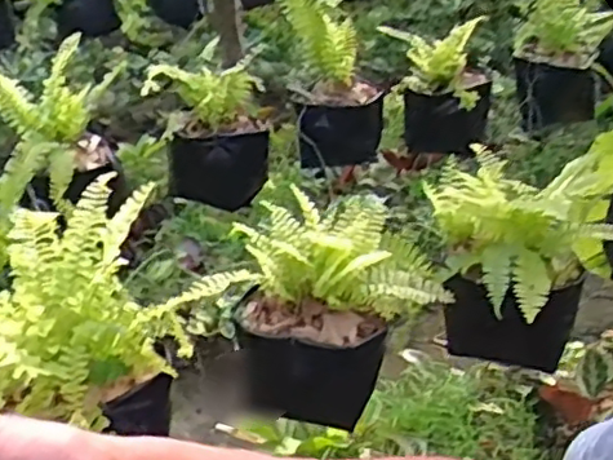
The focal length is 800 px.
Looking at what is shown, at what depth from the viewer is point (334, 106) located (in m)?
1.305

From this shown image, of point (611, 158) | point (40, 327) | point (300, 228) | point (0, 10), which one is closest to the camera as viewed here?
point (40, 327)

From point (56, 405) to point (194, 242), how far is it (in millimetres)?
1745

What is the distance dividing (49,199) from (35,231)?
367mm

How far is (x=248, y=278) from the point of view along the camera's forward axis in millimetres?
769

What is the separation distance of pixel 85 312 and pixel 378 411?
3.742 ft

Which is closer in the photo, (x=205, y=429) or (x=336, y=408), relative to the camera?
(x=336, y=408)

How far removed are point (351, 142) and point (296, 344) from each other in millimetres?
644

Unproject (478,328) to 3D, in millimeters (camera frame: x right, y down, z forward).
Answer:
(202, 116, 931)

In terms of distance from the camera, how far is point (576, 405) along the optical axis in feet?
5.802

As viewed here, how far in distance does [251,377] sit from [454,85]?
0.824 m

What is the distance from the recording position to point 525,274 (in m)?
0.828

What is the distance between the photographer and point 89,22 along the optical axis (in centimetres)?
219.7

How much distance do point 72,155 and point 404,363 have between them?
975mm

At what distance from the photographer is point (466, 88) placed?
1448mm

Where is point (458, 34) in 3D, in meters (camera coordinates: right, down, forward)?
(0.276, -0.354, 1.434)

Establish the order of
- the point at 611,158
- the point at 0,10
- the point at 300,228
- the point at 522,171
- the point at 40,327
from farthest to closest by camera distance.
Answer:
the point at 522,171 > the point at 0,10 > the point at 611,158 > the point at 300,228 > the point at 40,327

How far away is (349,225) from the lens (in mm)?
788

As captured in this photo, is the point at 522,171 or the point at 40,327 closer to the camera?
the point at 40,327

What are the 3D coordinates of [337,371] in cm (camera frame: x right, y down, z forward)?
(3.1, 14.3, 80.7)

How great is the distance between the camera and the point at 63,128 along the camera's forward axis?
116.3 cm

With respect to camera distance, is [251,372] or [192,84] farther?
[192,84]

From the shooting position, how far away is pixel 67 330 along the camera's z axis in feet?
2.281
